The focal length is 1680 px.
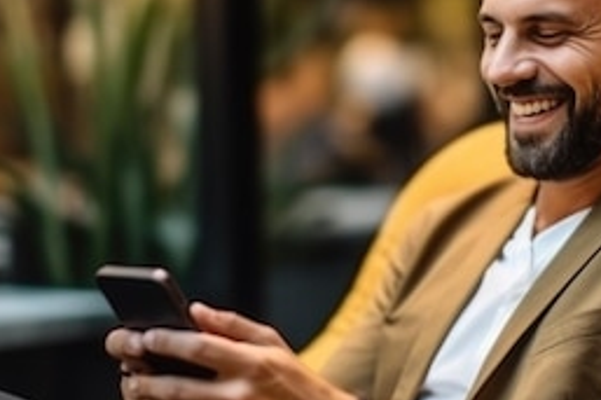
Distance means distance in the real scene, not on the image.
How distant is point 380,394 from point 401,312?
0.10 meters

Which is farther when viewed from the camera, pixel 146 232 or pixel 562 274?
pixel 146 232

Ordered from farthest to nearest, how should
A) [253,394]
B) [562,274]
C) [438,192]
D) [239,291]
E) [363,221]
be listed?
[363,221]
[239,291]
[438,192]
[562,274]
[253,394]

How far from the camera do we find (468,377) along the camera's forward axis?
6.31 feet

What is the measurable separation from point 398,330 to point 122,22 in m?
1.89

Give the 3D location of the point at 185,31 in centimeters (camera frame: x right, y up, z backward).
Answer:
(-24, 36, -362)

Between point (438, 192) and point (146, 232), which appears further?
point (146, 232)

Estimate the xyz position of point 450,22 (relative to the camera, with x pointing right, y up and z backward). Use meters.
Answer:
(0.44, 0.53, -4.98)

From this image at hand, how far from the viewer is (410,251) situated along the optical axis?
2148 millimetres

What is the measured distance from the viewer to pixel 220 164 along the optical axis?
3342 mm

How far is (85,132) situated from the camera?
12.9 ft

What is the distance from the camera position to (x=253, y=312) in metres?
3.37

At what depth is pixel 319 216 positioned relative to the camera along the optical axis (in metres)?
4.43

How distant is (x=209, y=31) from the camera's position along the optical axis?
3.32 meters

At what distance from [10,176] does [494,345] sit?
2228mm

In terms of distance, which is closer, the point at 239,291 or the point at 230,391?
the point at 230,391

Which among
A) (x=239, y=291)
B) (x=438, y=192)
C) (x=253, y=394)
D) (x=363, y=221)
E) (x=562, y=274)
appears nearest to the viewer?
(x=253, y=394)

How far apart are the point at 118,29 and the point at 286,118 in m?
1.02

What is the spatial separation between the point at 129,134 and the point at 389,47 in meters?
1.73

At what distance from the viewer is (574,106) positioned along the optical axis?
1854 mm

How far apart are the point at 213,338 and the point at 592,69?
59 cm

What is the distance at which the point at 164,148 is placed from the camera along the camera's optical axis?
379 cm

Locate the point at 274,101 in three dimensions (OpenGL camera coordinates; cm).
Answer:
(-7, 27, -455)
